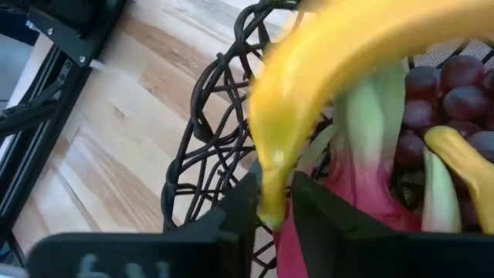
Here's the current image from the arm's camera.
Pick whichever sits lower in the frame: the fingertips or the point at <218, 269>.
The point at <218, 269>
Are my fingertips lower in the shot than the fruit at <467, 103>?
Yes
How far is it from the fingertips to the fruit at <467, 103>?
Approximately 106mm
